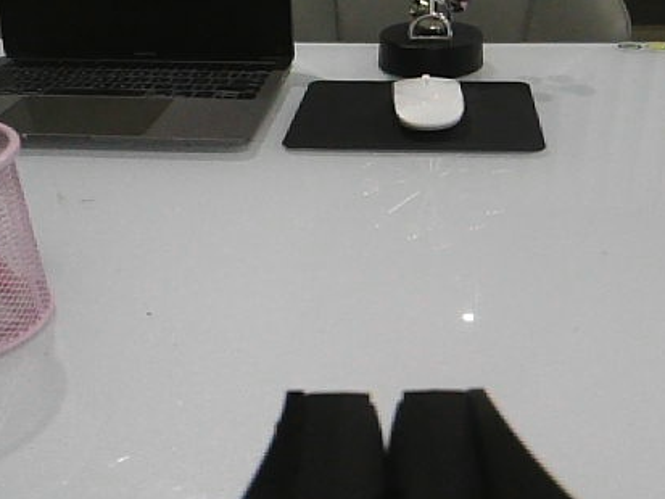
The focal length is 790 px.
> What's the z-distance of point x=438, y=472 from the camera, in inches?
3.9 in
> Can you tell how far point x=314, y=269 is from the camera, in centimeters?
47.3 cm
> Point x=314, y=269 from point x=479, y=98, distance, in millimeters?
315 mm
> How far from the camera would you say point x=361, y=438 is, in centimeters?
10.5 cm
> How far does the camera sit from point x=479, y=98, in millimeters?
711 mm
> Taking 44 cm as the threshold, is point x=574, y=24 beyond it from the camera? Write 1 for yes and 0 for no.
1
